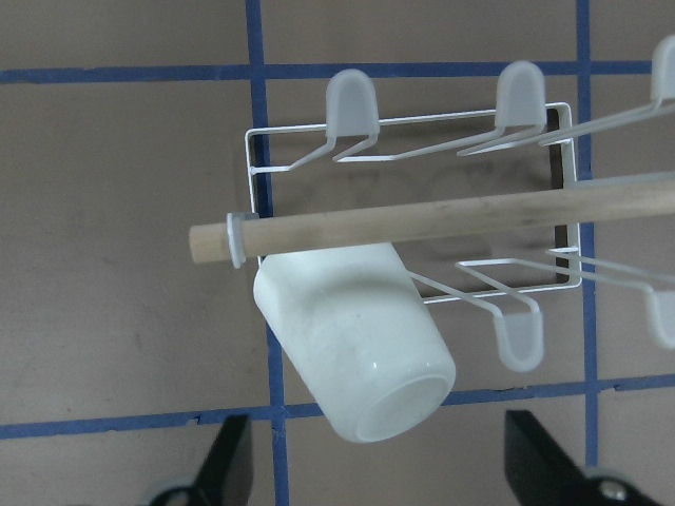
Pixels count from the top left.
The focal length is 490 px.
Compute the norm of the vector from point [234, 78] to point [173, 131]. [cm] Answer: 5.5 cm
Tell me the distance from the viewpoint to point [69, 221]. [cm] Answer: 33.1 cm
Give me the depth of point [369, 242]. [cm] Answer: 17.9 cm
For this photo, is point [352, 388] or point [12, 293] closer to the camera? Answer: Point [352, 388]
If I drew a straight line from point [369, 242] to point [69, 221], how long would it be in cm? Answer: 24.7 cm
I want to know how far point [44, 188] is from the camera. [cm] Answer: 32.8 cm
